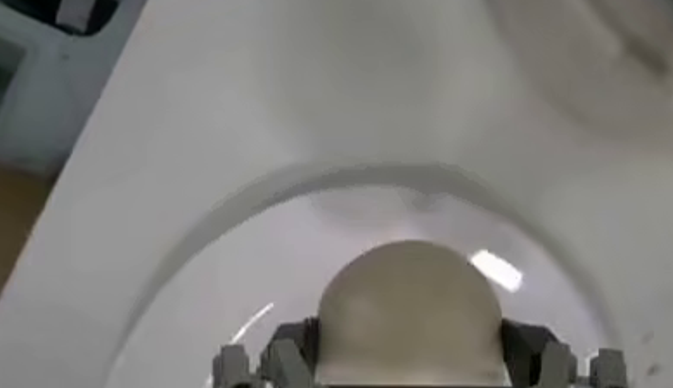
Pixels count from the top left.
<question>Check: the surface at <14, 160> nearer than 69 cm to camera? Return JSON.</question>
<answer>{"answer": false}</answer>
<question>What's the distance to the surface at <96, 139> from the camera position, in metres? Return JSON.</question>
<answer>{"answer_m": 0.355}</answer>
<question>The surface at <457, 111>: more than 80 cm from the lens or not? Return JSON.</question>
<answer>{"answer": false}</answer>
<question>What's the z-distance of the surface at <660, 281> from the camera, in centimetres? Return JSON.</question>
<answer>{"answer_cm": 38.3}</answer>
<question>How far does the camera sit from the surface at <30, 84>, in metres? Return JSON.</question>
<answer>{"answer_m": 0.856}</answer>
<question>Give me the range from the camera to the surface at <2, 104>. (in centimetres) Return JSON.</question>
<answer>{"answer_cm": 85.8}</answer>
